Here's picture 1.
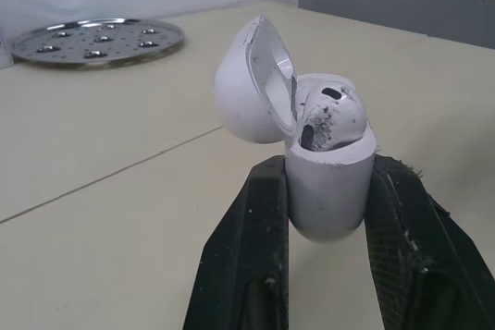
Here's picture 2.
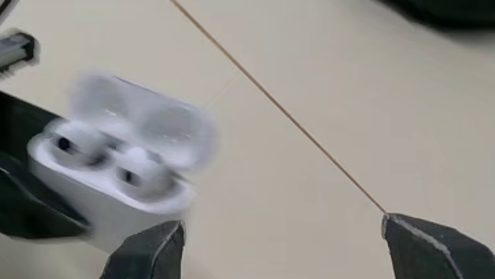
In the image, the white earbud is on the left.
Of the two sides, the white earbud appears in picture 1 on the right.
